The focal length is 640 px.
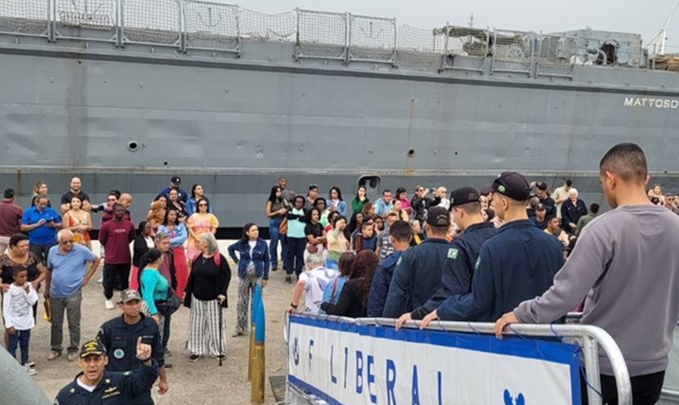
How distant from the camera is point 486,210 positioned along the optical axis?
10210 mm

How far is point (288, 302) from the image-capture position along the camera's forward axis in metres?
10.8

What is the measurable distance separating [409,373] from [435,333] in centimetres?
48

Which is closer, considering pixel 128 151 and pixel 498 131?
pixel 128 151

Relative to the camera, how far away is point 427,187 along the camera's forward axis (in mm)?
17850

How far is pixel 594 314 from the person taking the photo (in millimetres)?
3023

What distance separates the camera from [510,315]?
9.51ft

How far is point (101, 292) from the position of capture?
10.7 m

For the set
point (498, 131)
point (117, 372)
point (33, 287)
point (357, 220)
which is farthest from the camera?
point (498, 131)

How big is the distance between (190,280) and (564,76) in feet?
46.8

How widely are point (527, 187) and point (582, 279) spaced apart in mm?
828

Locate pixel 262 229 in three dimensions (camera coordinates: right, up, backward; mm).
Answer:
(-2023, -707, -16712)

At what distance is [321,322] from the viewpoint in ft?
18.6

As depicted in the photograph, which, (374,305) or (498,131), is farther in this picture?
(498,131)

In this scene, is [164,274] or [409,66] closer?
[164,274]

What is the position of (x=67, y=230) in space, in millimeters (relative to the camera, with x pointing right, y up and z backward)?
(-3348, -340, -7841)

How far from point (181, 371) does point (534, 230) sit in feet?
18.2

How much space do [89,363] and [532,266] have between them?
116 inches

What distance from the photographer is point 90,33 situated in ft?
47.3

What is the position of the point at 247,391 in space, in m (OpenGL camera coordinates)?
(-1.05, -2.15, -7.27)

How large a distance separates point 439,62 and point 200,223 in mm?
9882

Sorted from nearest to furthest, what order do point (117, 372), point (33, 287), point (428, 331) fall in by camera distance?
point (428, 331), point (117, 372), point (33, 287)

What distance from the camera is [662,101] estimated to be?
65.2 feet
